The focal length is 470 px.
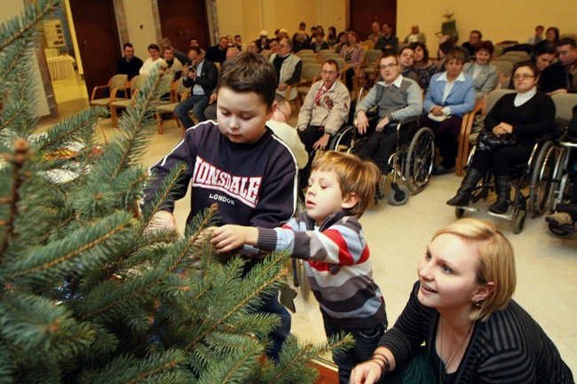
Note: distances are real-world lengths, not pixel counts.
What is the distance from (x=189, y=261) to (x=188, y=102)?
20.9 ft

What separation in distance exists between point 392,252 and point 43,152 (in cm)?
304

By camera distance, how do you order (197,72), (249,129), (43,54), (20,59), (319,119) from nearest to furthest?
1. (20,59)
2. (249,129)
3. (319,119)
4. (197,72)
5. (43,54)

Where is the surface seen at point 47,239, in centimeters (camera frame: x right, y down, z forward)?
(-35, 7, 69)

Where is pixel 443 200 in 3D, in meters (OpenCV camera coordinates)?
(1.43, 0.08, 4.36)

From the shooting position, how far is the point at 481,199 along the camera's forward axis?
4305mm

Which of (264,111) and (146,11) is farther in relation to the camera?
(146,11)

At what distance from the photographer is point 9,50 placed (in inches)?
24.6

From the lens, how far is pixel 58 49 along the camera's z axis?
47.6 feet

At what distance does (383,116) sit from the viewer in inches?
178

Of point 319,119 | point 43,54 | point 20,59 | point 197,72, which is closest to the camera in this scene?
point 20,59

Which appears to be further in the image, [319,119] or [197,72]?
[197,72]

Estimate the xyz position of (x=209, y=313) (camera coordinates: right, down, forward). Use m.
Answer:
(-0.14, 0.21, 0.81)

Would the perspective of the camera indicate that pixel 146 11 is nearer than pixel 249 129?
No

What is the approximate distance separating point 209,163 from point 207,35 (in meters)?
11.9

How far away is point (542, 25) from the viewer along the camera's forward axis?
10.4 metres

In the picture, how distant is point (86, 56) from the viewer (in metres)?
10.1

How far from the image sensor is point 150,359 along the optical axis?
27.6 inches

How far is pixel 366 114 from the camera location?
461 cm

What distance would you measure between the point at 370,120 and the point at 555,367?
11.6 feet

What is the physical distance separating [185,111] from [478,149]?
4.37 meters

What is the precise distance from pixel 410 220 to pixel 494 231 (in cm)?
278

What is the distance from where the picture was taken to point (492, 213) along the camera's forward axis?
3.62 m
